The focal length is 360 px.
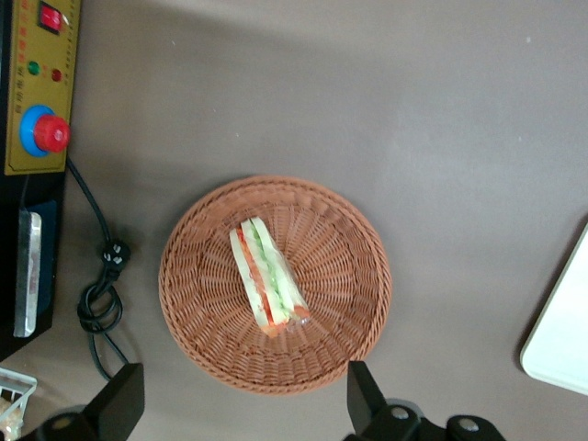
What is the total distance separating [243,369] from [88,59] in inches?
17.68

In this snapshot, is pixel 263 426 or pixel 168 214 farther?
pixel 263 426

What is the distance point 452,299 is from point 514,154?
213 mm

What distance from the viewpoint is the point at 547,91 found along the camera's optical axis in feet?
1.481

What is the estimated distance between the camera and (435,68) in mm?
447

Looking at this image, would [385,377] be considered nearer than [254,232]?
No

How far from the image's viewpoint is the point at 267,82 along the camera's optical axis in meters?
0.451

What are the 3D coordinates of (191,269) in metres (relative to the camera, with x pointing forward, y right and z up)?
(0.474, -0.140, -0.059)

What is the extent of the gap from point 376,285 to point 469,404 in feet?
0.885

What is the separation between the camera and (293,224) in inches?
18.51

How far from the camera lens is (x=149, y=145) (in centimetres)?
46.6

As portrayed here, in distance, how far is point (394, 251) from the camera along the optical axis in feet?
1.616

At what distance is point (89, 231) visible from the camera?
48.9 centimetres

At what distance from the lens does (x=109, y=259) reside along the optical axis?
46.4 cm

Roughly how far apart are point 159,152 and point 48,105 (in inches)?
5.02

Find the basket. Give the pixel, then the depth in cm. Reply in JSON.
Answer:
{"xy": [344, 266], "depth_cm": 48.2}

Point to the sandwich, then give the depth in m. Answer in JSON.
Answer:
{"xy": [268, 277], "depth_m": 0.406}

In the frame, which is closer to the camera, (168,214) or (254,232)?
(254,232)

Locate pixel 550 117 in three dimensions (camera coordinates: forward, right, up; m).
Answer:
(0.457, 0.329, 0.139)
